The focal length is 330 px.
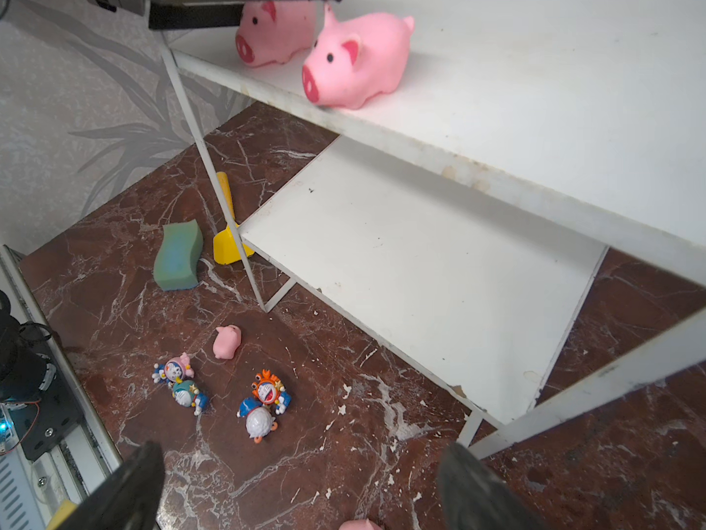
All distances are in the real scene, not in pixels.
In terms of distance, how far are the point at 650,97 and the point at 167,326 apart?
513 millimetres

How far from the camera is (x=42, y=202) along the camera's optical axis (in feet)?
1.826

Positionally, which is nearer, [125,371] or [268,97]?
[268,97]

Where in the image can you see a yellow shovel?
(228,245)

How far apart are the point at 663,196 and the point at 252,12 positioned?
177 mm

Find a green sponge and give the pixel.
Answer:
[177,258]

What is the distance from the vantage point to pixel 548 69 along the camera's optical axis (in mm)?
165

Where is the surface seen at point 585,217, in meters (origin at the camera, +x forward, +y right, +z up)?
(0.121, 0.073, 0.014)

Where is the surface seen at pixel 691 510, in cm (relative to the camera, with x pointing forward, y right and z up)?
(37.0, 31.0, -21.5)

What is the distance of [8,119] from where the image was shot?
466mm

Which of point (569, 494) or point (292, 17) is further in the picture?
point (569, 494)

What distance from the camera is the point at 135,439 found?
367 millimetres

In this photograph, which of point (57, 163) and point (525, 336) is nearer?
point (525, 336)

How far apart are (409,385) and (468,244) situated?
0.184m

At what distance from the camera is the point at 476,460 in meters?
0.087

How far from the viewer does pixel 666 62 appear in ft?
0.541

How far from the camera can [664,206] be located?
117 mm

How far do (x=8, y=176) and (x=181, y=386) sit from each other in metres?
0.509

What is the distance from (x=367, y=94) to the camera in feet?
0.487
